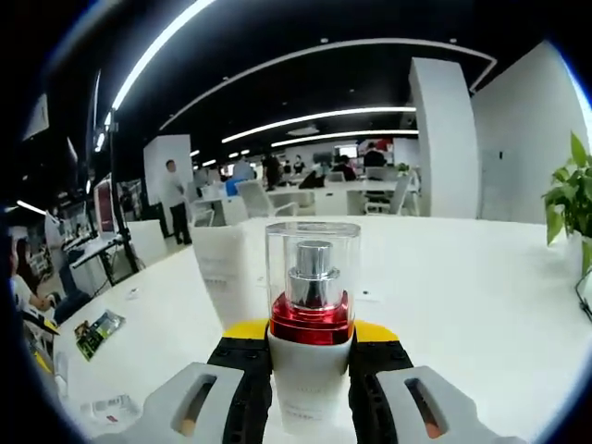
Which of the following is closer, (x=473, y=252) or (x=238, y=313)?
(x=238, y=313)

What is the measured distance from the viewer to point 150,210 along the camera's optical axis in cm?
330.7

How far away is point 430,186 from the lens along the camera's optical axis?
2100mm

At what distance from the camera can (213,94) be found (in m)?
2.586

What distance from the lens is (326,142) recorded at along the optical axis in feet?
15.110

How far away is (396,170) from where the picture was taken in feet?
10.739

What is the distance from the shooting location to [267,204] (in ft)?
6.034

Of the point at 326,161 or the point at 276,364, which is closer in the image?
the point at 276,364

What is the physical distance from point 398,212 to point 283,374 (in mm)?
1638

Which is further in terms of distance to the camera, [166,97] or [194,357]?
[166,97]

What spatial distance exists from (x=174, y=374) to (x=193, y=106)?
14.079 feet

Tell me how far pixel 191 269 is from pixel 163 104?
3738mm

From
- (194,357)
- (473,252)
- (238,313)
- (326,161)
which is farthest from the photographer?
(326,161)

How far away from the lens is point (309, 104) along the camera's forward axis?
362.2 centimetres

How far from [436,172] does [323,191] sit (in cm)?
146.7

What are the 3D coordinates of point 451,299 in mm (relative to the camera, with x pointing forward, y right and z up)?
(264, 255, -119)

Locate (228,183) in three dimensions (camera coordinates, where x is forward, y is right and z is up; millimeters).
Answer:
(2816, -1241, 757)

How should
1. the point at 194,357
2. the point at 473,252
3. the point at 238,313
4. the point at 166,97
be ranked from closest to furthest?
the point at 238,313, the point at 194,357, the point at 473,252, the point at 166,97

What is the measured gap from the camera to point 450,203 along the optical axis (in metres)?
2.010

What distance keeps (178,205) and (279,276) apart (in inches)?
147.89

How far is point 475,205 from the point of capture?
1.860 m

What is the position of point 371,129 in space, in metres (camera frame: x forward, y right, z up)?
(4.261, 1.582, 2.594)

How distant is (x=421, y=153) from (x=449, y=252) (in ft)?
8.391
